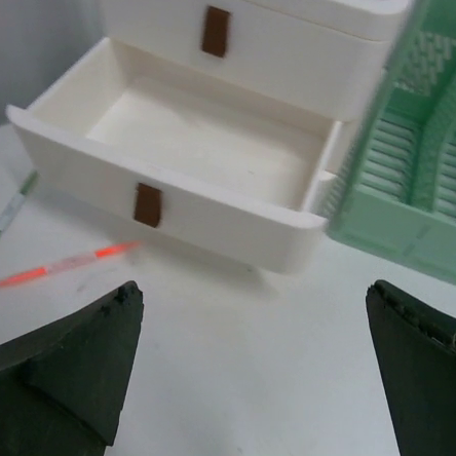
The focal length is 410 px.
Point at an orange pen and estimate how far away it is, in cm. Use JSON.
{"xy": [79, 260], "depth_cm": 40.9}
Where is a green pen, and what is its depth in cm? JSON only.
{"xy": [17, 200], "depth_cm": 43.9}
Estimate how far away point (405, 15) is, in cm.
29.9
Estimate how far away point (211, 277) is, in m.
0.418
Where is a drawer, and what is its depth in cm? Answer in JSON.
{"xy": [229, 159], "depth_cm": 40.9}
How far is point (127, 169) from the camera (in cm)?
30.2
